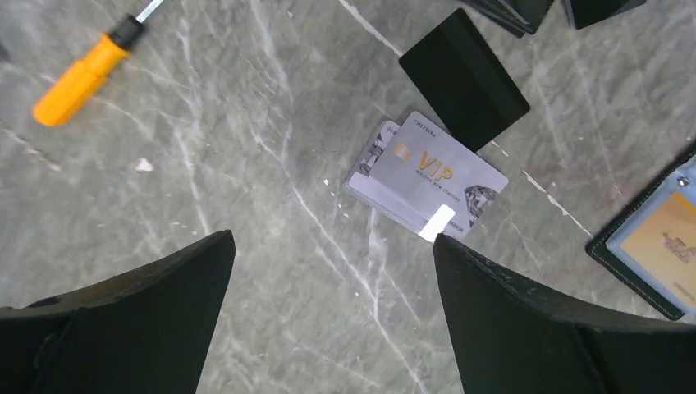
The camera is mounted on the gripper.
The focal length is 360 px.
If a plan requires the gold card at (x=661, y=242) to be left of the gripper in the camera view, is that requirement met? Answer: No.
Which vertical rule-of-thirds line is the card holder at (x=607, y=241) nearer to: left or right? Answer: Right.
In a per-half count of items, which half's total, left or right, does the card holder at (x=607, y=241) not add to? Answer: Left.
